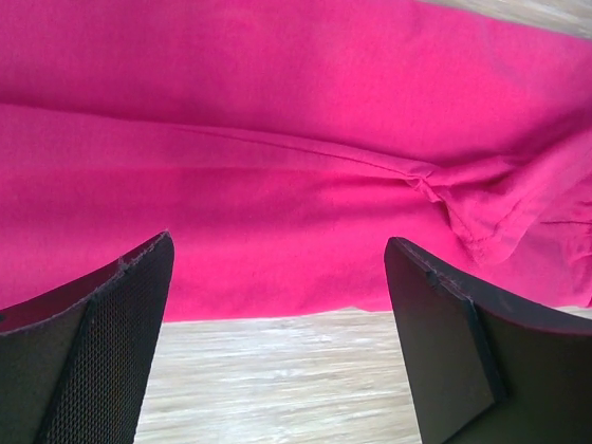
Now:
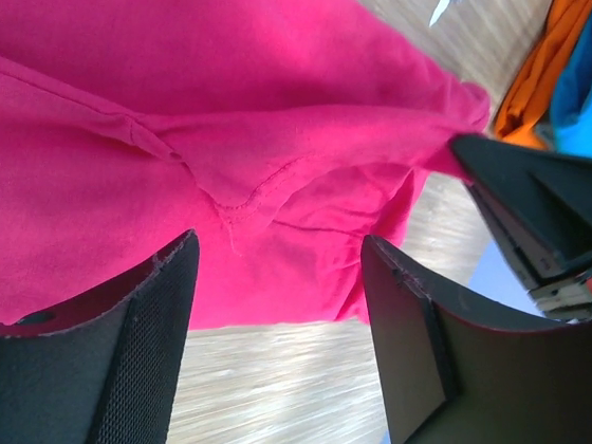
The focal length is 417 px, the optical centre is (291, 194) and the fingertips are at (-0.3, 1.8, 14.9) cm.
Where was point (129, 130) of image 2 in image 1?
[417, 186]
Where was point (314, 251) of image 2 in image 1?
[558, 241]
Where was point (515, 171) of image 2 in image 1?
out of view
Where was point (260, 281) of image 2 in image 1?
[517, 267]
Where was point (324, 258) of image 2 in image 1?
[568, 247]
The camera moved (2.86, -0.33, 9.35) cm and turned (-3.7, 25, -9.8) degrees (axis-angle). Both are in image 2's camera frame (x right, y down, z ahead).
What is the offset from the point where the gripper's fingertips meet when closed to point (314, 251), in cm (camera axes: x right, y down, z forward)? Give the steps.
In image 1: (558, 241)
Lens distortion: small, but the shift is too small to rely on once the turn is undone
Estimated depth ~ 25.4 cm
Right of the camera = (x - centre x) * depth / focal length = (314 - 291) * 25.4 / 417 = 1.4 cm
Down from the camera = (y - centre y) * depth / focal length = (251 - 194) * 25.4 / 417 = 3.5 cm
Offset = (right, down, depth) - fingertips = (1.4, 3.5, 25.4) - (-0.3, 1.8, 14.9) = (1.7, 1.7, 10.5) cm
Would closing now pinch that exact spot? no
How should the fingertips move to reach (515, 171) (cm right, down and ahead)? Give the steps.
In image 1: out of view, so can't triangulate
Estimated depth ~ 19.6 cm
Right of the camera = (x - centre x) * depth / focal length = (515 - 291) * 19.6 / 417 = 10.5 cm
Down from the camera = (y - centre y) * depth / focal length = (171 - 194) * 19.6 / 417 = -1.1 cm
Offset = (right, down, depth) - fingertips = (10.5, -1.1, 19.6) - (-0.3, 1.8, 14.9) = (10.8, -2.9, 4.7) cm
Would closing now pinch that exact spot? no
